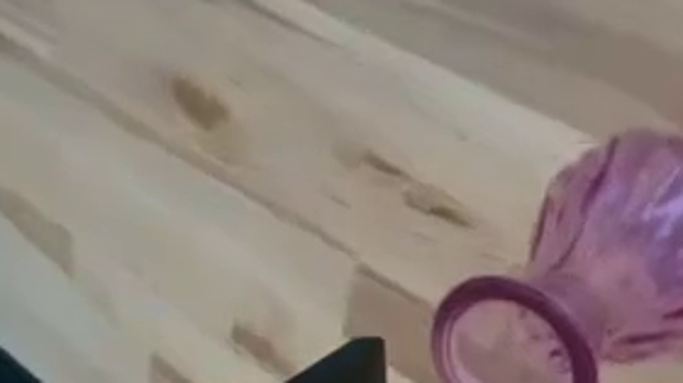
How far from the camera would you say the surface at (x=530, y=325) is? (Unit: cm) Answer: The depth is 15.0 cm.
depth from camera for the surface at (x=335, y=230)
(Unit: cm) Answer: Around 33.7 cm.
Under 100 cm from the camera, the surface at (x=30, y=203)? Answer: yes
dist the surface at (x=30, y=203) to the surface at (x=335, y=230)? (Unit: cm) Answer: Looks like 23.5 cm.
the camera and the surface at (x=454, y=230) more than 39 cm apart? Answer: no
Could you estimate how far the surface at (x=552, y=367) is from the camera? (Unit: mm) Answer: I'd estimate 148 mm.
